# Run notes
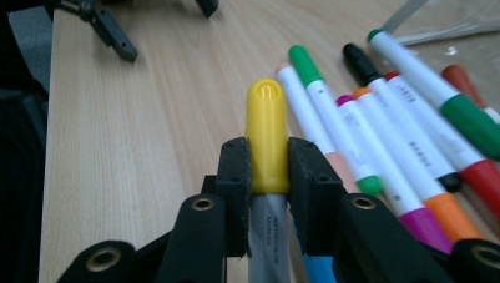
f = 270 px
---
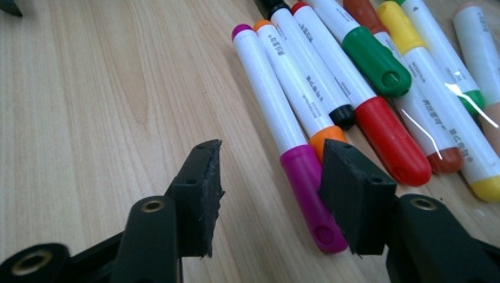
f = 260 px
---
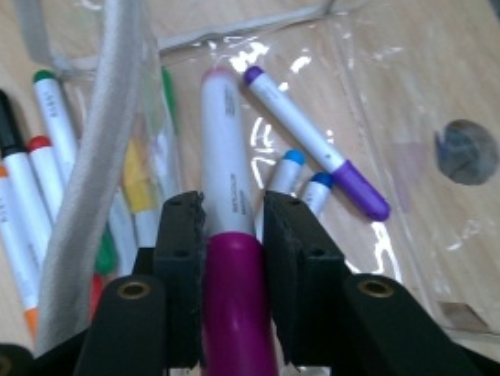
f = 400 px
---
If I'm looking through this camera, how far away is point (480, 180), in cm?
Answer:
about 31.3 cm
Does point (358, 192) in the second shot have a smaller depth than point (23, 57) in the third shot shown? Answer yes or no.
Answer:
yes
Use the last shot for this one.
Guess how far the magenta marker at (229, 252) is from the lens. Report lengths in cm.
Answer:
about 9.9 cm
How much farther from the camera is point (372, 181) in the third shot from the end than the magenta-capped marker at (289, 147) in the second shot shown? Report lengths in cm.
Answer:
3.5 cm
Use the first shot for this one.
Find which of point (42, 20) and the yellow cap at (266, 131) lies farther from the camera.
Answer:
point (42, 20)
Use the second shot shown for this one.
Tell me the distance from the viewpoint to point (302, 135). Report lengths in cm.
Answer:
about 12.6 cm
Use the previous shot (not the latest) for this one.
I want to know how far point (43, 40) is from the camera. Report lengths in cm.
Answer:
about 17.2 cm
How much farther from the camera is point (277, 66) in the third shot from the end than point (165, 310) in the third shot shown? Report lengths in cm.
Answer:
16.7 cm
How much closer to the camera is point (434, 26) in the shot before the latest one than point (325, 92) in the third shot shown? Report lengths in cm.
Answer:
13.9 cm
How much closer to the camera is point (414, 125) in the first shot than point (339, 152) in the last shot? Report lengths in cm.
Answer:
11.2 cm
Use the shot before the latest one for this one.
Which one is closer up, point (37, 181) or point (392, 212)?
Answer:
point (392, 212)
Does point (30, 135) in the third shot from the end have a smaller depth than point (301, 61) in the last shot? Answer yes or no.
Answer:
yes
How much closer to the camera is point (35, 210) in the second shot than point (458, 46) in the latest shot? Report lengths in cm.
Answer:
21.1 cm
